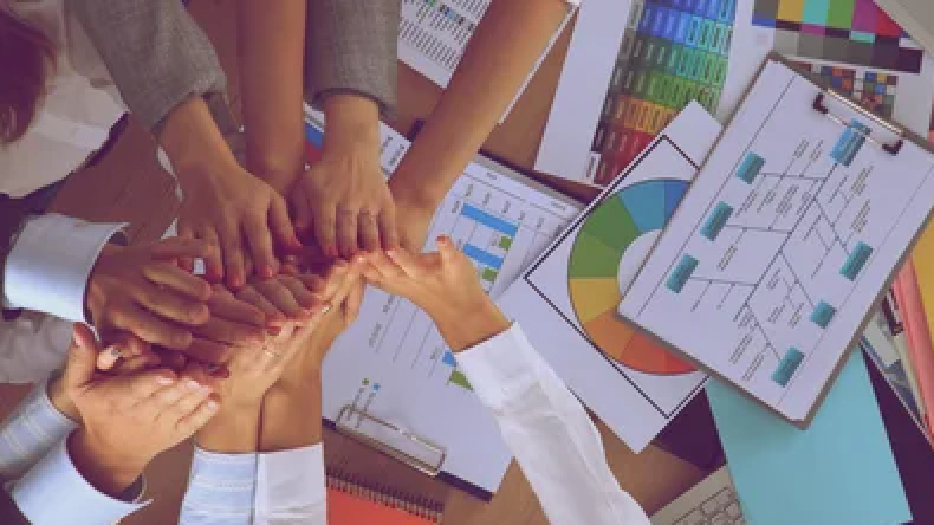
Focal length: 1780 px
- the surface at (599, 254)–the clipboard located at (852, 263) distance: 0.26 m
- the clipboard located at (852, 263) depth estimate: 1.80 m
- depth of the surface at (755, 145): 1.81 m
